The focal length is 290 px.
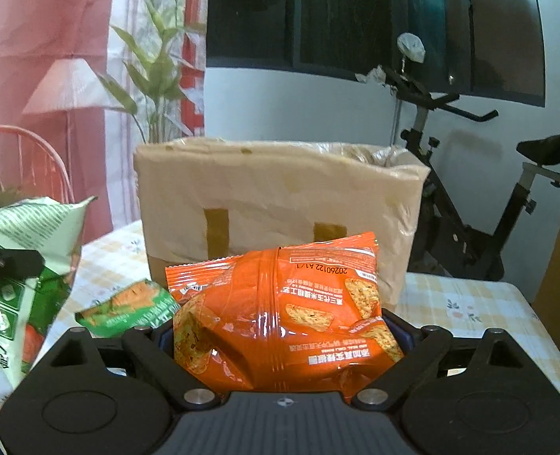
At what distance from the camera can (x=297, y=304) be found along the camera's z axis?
9.4 cm

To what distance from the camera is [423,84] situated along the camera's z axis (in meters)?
1.49

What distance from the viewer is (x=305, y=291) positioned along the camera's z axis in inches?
3.86

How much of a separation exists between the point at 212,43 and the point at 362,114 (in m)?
0.89

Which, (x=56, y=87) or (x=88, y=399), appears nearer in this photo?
(x=88, y=399)

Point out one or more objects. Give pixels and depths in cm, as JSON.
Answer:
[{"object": "exercise bike", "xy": [511, 211], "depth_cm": 82.7}, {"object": "paper bag", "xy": [281, 192], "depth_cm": 25.4}, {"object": "orange bag", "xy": [281, 310], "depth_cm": 9.2}, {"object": "worktop", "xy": [466, 295], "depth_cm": 42.4}]

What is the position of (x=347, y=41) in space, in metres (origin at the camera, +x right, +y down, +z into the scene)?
(0.403, -1.127, 1.487)

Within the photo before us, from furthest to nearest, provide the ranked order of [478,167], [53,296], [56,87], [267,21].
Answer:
[267,21] → [478,167] → [56,87] → [53,296]

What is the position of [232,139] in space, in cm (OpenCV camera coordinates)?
(-21.0, -38.9, 125.7)

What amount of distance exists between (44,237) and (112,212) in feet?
1.94

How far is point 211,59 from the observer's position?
3.884 feet

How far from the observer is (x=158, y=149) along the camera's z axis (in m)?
0.29

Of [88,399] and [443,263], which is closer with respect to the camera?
[88,399]

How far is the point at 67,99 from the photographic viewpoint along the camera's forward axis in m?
0.48

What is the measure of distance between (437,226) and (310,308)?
1.33 meters

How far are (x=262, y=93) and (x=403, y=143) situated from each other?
88.5 cm

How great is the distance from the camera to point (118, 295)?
29.3 centimetres

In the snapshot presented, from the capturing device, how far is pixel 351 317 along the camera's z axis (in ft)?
0.31
